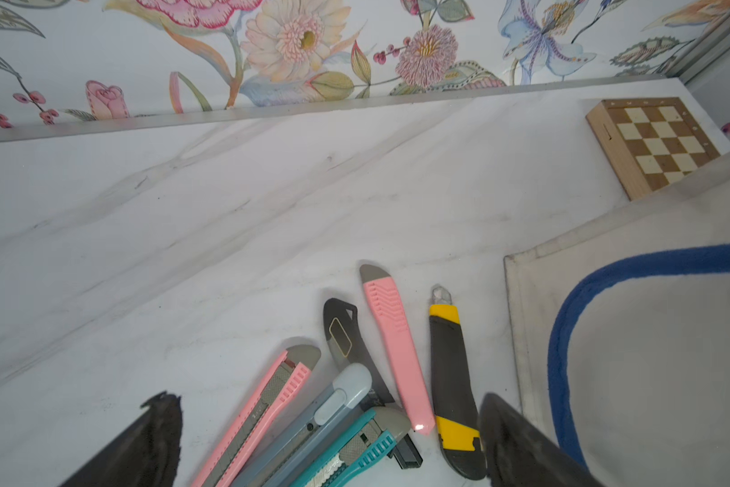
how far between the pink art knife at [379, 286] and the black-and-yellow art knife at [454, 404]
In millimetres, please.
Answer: Approximately 124 mm
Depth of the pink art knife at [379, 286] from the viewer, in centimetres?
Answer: Approximately 32.3 cm
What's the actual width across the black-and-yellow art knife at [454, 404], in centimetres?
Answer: Approximately 3.7 cm
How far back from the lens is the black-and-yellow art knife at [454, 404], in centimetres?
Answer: Approximately 28.3 cm
